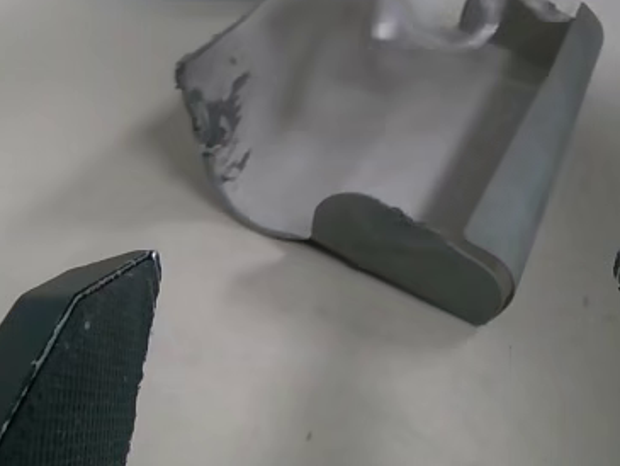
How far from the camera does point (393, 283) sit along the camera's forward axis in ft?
0.586

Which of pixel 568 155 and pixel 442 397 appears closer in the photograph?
pixel 442 397

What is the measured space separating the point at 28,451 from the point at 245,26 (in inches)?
6.69

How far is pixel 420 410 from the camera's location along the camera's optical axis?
153 mm

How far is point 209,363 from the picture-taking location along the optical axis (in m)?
0.156

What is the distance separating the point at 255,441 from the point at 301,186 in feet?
0.263

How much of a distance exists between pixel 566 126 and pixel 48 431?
0.193 metres

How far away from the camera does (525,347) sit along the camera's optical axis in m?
0.167

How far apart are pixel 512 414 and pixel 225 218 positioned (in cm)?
9.1

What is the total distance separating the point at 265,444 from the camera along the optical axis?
0.143 metres

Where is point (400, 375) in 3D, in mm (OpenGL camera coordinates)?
(21, -34, -159)

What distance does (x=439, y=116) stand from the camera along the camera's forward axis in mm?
228

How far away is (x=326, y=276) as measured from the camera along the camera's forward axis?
0.585 ft

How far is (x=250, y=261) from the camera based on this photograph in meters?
0.179

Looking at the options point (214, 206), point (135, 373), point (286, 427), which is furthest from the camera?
point (214, 206)

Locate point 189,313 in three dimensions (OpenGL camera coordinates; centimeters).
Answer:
(-2.9, -2.0, -16.5)

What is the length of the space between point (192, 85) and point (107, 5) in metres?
0.090

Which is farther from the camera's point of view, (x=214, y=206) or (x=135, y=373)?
(x=214, y=206)

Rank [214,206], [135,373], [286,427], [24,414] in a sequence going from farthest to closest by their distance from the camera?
[214,206]
[286,427]
[135,373]
[24,414]

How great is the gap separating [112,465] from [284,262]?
100 mm

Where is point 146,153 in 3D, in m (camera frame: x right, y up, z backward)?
(-0.049, 0.024, -0.204)

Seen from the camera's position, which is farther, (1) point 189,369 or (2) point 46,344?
(1) point 189,369

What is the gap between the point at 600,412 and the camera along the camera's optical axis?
155 millimetres
